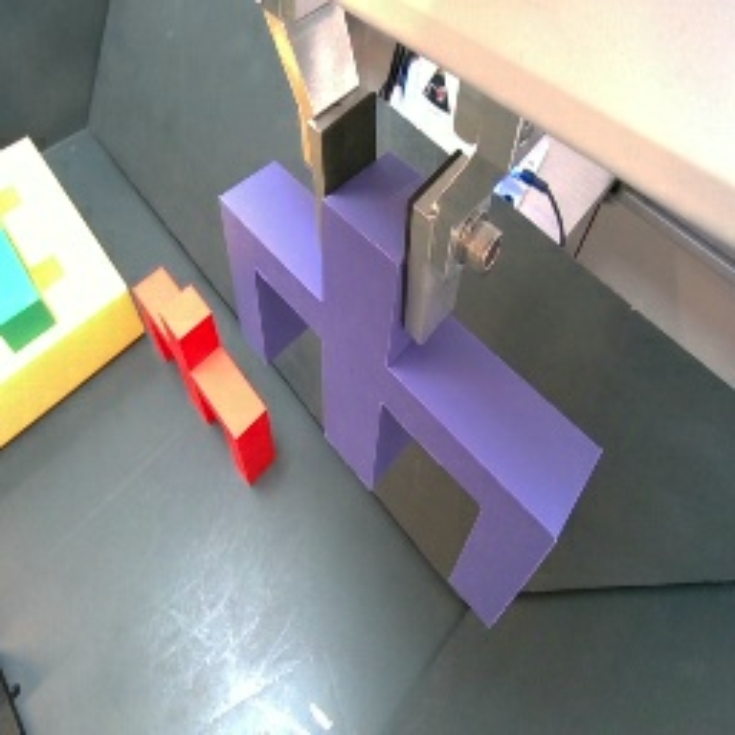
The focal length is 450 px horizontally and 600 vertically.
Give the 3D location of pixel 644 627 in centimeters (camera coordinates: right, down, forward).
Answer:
(17.9, 12.3, 27.9)

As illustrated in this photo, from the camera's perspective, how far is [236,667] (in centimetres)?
33.5

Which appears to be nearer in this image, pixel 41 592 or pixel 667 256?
pixel 41 592

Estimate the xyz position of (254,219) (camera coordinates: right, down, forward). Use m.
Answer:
(-0.042, -0.044, 0.179)

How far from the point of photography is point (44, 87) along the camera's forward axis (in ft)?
1.814

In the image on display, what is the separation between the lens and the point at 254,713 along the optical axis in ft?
1.059

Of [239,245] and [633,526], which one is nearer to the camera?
[239,245]

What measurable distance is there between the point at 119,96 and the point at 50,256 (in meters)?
0.215

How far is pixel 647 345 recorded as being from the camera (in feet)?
0.930

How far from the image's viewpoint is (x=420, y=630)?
13.88 inches

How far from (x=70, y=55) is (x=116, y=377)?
1.146 ft

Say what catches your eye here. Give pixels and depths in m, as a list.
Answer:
- red block (208, 360): 0.369 m
- board (87, 345): 0.415 m

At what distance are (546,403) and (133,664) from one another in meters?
0.337

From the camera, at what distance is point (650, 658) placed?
26.6cm

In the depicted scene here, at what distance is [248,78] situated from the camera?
1.452 ft

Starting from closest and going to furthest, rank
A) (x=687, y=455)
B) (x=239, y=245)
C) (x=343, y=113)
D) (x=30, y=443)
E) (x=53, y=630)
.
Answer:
1. (x=343, y=113)
2. (x=239, y=245)
3. (x=687, y=455)
4. (x=53, y=630)
5. (x=30, y=443)

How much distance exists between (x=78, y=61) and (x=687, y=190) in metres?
0.704

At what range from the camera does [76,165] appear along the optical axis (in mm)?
566
